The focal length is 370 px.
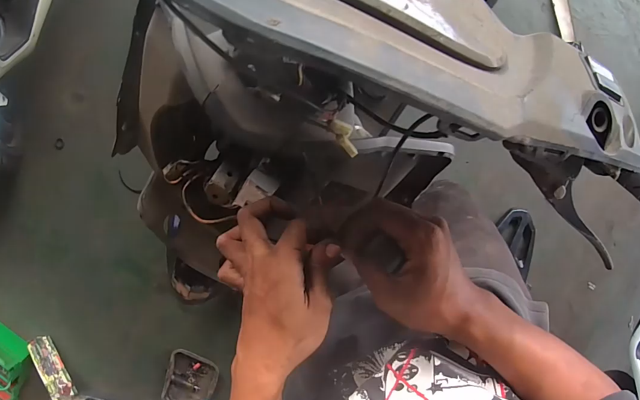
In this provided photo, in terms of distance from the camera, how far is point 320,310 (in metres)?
0.284

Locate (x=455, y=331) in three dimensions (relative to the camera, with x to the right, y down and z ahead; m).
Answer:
(0.114, 0.100, 0.276)

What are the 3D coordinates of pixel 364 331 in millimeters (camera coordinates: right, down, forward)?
(55, 148, 410)

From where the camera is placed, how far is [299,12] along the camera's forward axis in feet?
0.397

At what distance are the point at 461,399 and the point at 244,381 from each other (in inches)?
6.93

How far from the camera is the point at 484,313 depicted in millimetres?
273

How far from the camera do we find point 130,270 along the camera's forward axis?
120.9 cm

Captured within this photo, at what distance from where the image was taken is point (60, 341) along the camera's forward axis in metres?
1.169

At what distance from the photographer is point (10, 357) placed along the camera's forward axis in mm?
1017

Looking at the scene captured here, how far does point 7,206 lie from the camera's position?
113.0 centimetres

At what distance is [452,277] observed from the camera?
0.272 meters

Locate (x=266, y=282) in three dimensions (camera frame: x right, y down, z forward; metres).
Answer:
(-0.040, 0.063, 0.279)

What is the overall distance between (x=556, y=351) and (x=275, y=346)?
247 mm

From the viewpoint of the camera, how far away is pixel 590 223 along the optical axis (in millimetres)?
1393
